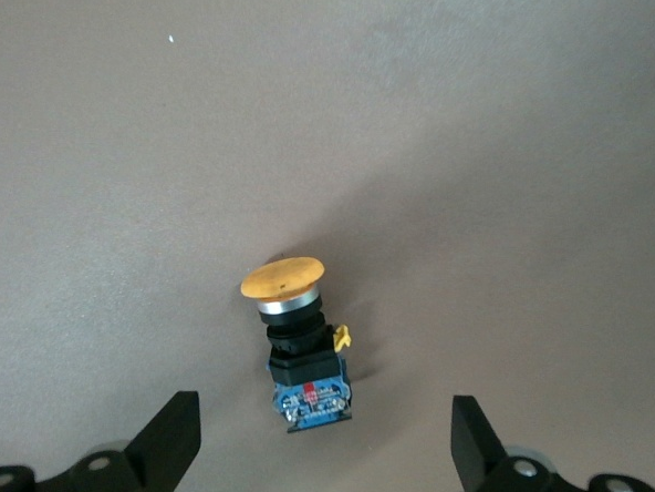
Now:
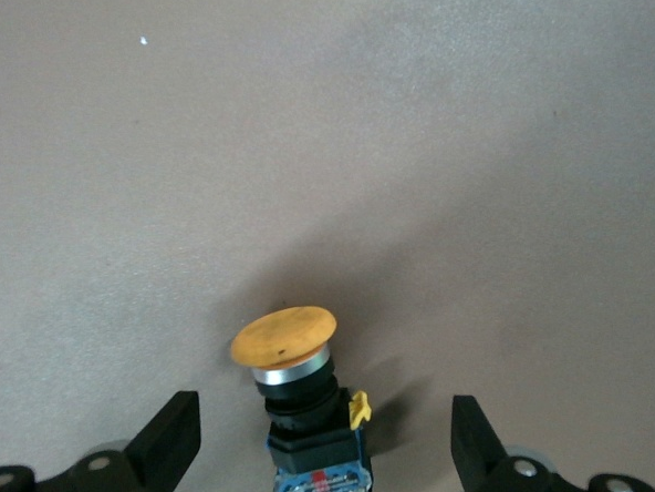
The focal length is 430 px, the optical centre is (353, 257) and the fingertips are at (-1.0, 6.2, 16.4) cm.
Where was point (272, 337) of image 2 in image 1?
[274, 276]
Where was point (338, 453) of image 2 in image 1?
[324, 370]
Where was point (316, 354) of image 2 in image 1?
[309, 290]
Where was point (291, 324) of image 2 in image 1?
[288, 268]
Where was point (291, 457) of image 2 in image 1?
[288, 372]
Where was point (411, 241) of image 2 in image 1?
[386, 207]
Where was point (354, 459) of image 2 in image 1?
[337, 375]
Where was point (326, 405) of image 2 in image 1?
[316, 332]
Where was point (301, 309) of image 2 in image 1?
[296, 259]
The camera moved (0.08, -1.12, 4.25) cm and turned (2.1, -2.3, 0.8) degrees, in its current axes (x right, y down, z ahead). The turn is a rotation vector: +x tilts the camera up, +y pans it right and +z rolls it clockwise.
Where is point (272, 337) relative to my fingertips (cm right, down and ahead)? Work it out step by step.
Same point in image 1: (274, 276)
Lens distortion: small
Corrected for the turn = (274, 276) rotated by (-2.1, 2.3, -0.8) degrees = (292, 293)
Shift in y = 293 - 337 = -44 px
Pixels from centre = 293 - 257 = 36 px
Depth = (focal length * move down - pixels from centre * move ahead) / shift = (430 * (-1.12) - 36 * 4.25) / (-44) = (-481.6 - 153) / (-44) = -634.6 / (-44) = 14.4 cm
Right of the camera = (x - centre x) * depth / focal length = (272 - 353) * 14.4 / 430 = -2.7 cm
Down from the camera = (y - centre y) * depth / focal length = (337 - 257) * 14.4 / 430 = 2.7 cm
Offset = (right, down, depth) - fingertips = (-2.7, 2.7, 14.4) - (-1.0, 6.2, 16.4) = (-1.7, -3.5, -2.0) cm
Between the fingers? no
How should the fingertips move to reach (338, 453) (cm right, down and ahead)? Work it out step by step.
Same point in image 1: (324, 370)
Lens distortion: small
Corrected for the turn = (324, 370) rotated by (-2.1, 2.3, -0.8) degrees = (343, 387)
Shift in y = 387 - 453 = -66 px
Pixels from centre = 387 - 257 = 130 px
Depth = (focal length * move down - pixels from centre * move ahead) / shift = (430 * (-1.12) - 130 * 4.25) / (-66) = (-481.6 - 552.5) / (-66) = -1034.1 / (-66) = 15.7 cm
Right of the camera = (x - centre x) * depth / focal length = (338 - 353) * 15.7 / 430 = -0.5 cm
Down from the camera = (y - centre y) * depth / focal length = (453 - 257) * 15.7 / 430 = 7.2 cm
Offset = (right, down, depth) - fingertips = (-0.5, 7.2, 15.7) - (-1.0, 6.2, 16.4) = (0.5, 1.0, -0.7) cm
Between the fingers? yes
